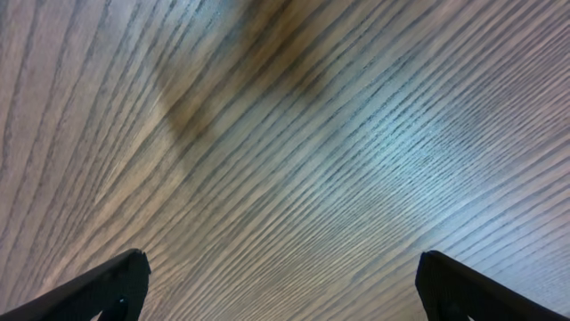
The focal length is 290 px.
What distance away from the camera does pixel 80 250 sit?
186 mm

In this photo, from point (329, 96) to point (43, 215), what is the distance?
0.178 m

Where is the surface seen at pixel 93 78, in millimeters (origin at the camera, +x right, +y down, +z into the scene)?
(-84, -36, 127)

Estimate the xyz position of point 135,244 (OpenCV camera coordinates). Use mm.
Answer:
(-94, 55, 184)

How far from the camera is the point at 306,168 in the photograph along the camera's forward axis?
0.505 feet

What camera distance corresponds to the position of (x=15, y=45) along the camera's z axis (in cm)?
11.9

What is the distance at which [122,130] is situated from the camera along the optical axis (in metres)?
0.141

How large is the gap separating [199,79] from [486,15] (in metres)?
0.122

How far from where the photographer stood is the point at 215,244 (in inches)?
7.27

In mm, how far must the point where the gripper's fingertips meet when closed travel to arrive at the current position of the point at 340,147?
73

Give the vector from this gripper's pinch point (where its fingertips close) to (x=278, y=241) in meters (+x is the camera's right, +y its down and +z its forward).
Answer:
(-0.002, 0.017, 0.089)

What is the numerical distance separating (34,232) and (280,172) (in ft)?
0.521

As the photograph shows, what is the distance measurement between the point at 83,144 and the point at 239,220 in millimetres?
91

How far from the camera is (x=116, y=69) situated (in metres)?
0.125

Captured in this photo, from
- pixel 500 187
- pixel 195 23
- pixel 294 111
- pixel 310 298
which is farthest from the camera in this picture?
pixel 310 298

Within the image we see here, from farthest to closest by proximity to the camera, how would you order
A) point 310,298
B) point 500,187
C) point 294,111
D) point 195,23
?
point 310,298 → point 500,187 → point 294,111 → point 195,23

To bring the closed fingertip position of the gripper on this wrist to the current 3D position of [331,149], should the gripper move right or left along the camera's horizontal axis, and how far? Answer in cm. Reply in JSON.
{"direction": "right", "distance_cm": 2.5}

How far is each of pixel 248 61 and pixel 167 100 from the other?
0.042 meters

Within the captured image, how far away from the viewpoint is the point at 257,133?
0.142 meters

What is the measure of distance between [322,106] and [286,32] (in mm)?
37

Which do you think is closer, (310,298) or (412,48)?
(412,48)

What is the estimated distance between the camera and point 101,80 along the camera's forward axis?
127 millimetres

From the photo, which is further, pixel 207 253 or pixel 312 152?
pixel 207 253

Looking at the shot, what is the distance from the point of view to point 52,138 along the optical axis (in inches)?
5.60

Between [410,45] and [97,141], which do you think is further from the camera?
[97,141]

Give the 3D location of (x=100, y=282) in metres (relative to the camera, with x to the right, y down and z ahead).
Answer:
(-0.045, 0.030, 0.071)

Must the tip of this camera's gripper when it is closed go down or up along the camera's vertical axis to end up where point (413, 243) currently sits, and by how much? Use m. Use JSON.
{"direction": "down", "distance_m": 0.020}
